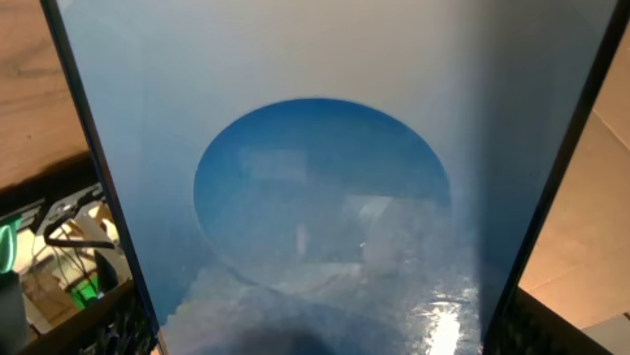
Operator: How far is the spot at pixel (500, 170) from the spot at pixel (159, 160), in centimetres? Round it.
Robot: Best guess: 6 centimetres.
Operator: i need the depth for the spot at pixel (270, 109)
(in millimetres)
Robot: Its depth is about 67 millimetres.
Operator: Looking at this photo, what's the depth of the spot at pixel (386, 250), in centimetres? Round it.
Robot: Somewhere near 8 centimetres.
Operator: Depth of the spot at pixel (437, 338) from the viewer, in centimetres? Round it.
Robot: It's 9 centimetres away.
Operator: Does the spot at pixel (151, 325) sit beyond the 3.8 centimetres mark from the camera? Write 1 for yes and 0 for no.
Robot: 1
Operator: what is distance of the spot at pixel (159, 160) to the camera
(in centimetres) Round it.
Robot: I'd estimate 7 centimetres.
